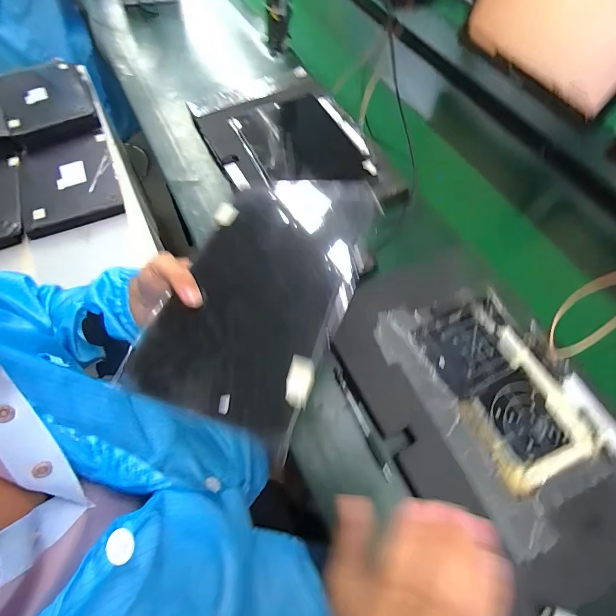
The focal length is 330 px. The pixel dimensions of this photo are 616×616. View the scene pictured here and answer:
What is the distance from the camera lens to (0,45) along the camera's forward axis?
3.316 ft

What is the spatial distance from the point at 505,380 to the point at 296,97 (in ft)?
1.986

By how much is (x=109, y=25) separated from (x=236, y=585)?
1.215 m

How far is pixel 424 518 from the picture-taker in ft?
0.727

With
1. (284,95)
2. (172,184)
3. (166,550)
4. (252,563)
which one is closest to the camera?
(166,550)

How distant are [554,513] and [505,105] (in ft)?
2.492

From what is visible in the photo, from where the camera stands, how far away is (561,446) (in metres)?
0.376

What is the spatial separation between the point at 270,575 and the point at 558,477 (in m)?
0.396

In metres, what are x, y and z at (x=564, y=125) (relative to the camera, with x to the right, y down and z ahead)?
(0.487, -0.345, 0.631)

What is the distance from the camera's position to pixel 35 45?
108.3 cm

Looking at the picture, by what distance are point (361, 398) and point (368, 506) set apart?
166 millimetres

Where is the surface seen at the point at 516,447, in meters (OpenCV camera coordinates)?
(0.233, 0.156, 0.373)

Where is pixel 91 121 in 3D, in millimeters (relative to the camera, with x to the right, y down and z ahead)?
(-492, -425, 759)

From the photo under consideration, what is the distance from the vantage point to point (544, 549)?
1.078ft

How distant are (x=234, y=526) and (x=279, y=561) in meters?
0.134

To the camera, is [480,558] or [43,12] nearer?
[480,558]

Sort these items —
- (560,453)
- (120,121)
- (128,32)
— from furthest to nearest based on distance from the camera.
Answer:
(120,121), (128,32), (560,453)

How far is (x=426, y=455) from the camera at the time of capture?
374 mm

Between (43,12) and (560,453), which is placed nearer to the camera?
(560,453)

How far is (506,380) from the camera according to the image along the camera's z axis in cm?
40.7

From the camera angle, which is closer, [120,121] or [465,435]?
[465,435]

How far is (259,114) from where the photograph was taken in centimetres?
59.1

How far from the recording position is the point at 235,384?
26.2 cm
